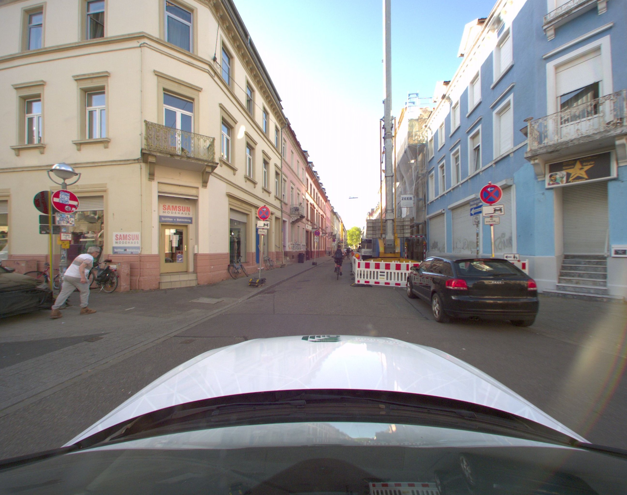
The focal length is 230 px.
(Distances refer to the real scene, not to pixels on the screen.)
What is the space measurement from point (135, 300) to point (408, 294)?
27.5 ft

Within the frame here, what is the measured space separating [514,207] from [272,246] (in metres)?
13.7

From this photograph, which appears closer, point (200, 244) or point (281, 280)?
point (200, 244)

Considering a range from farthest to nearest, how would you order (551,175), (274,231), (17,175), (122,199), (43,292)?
(274,231)
(17,175)
(122,199)
(551,175)
(43,292)

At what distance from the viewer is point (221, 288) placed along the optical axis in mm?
8977

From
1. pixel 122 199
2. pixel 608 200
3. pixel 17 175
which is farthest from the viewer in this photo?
pixel 17 175

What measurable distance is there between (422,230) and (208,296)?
18.7 m

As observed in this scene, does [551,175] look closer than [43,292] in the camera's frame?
No

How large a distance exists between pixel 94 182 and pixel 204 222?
13.1ft

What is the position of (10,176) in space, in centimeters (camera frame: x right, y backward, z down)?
(-1225, -934, -274)

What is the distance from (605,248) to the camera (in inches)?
265

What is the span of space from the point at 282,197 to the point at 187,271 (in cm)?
1100

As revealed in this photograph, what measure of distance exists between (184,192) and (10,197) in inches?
276

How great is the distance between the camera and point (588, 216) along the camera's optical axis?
25.1ft

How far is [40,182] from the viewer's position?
29.9ft

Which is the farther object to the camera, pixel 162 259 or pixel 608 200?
pixel 162 259

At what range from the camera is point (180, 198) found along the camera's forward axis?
980 centimetres

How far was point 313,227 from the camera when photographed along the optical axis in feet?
114

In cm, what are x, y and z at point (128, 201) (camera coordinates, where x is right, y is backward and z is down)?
(-688, -852, -160)

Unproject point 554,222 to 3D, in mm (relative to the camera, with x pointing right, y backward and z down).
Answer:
(7581, -7535, -737)

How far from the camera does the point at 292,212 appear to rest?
2345 cm

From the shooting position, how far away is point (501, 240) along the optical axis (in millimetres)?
9589

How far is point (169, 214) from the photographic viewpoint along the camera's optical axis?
9586 millimetres
